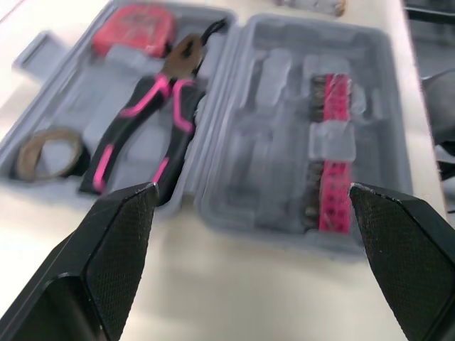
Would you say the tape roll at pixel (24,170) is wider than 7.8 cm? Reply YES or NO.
NO
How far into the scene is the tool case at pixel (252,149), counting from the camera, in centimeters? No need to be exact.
18 cm
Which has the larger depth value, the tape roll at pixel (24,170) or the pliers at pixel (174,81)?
The pliers
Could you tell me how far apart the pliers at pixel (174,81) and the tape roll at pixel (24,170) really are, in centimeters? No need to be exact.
11 cm
